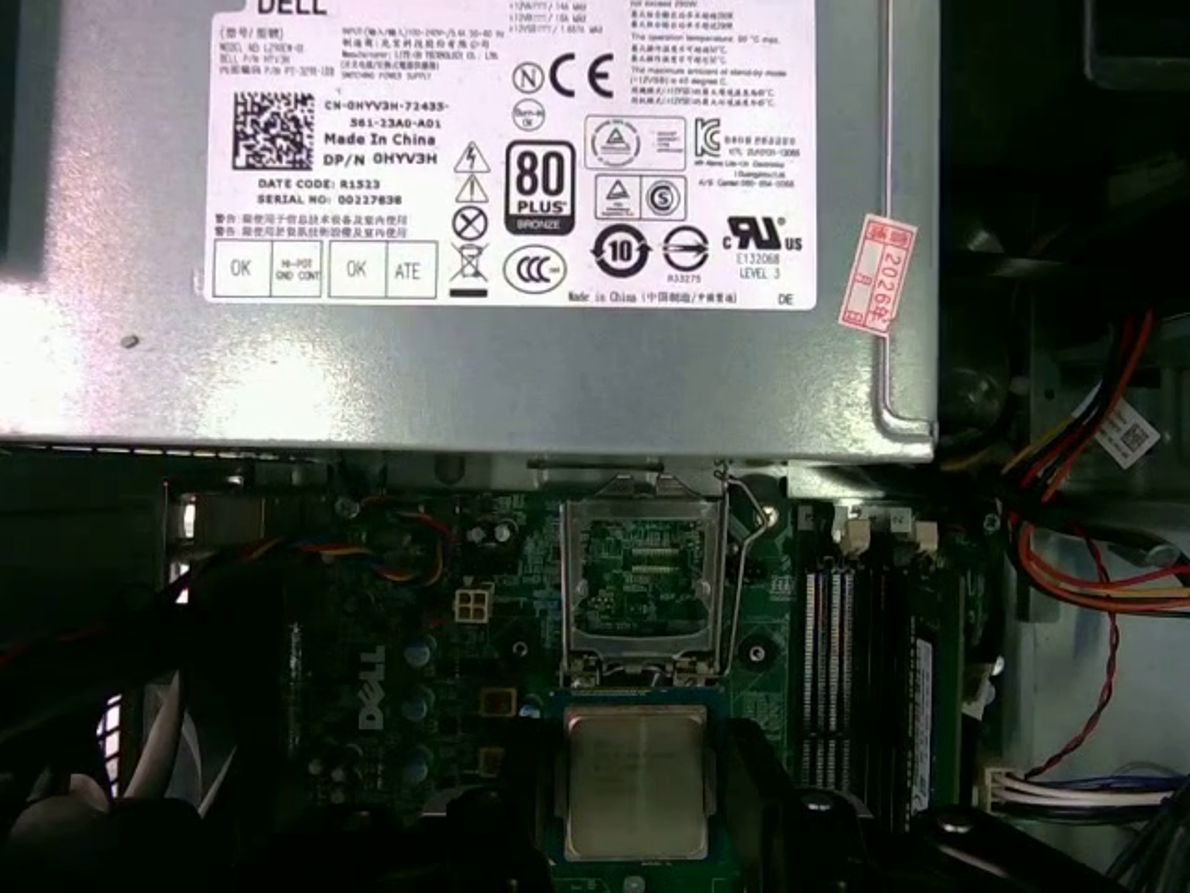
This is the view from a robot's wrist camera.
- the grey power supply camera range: 0.092 m
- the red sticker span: 0.015 m
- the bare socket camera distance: 0.235 m
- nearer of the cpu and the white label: The white label
